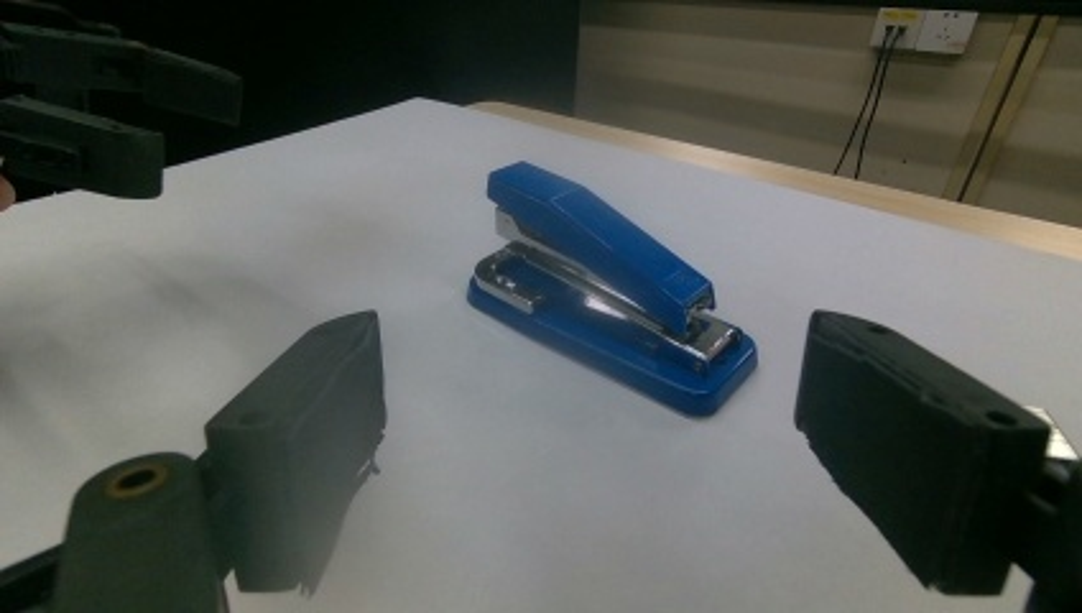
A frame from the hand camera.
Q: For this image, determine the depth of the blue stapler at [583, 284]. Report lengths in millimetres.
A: 237
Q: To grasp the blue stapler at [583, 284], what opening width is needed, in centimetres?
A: 5.8
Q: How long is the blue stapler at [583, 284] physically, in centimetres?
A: 12.8
